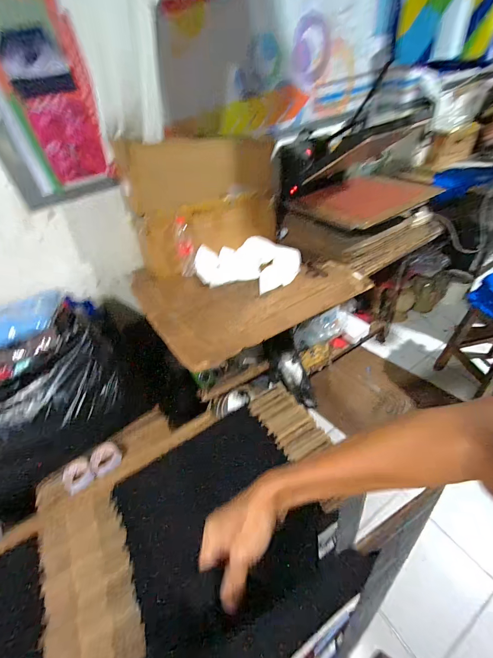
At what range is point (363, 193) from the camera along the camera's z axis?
4.764 feet

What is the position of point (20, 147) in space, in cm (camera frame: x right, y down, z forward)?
(-74.2, -59.4, 98.9)

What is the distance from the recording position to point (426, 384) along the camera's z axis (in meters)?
1.703

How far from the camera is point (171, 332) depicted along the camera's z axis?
1.003 m

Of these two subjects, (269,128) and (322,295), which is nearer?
(322,295)

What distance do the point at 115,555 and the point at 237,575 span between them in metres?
0.693

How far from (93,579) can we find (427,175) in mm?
2541

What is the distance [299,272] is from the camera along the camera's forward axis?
1.259 metres

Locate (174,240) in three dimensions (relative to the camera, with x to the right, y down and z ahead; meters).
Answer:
(-0.291, -0.359, 1.218)

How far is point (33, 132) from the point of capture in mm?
991

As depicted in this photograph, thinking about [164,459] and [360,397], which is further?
[360,397]

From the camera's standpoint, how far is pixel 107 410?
100.8 centimetres

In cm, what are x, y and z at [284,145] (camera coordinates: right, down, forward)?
(19.1, -92.4, 152.1)

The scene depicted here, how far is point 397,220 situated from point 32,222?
1.518 meters

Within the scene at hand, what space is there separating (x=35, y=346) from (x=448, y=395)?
6.165 ft

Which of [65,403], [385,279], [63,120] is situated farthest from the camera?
[385,279]

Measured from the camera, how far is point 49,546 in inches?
32.90

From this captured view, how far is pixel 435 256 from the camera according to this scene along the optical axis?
6.262 feet

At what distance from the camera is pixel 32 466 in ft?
3.025

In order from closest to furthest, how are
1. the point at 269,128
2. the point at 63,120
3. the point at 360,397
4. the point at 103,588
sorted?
1. the point at 103,588
2. the point at 63,120
3. the point at 269,128
4. the point at 360,397

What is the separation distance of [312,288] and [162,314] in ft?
1.904

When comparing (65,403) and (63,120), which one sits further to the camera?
(63,120)

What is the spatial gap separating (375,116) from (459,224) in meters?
0.833
